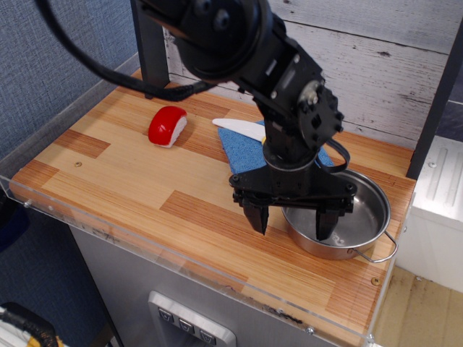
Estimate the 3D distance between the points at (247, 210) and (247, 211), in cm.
0.1
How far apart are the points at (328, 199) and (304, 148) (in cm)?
6.9
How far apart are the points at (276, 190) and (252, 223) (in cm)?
5.5
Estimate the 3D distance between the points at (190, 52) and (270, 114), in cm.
10.5
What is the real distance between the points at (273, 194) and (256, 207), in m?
0.02
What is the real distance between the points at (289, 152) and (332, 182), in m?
0.07
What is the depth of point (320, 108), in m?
0.27
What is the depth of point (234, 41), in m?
0.19
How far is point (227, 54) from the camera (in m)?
0.19
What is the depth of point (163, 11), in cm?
17.4
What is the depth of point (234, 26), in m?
0.19
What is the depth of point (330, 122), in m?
0.29
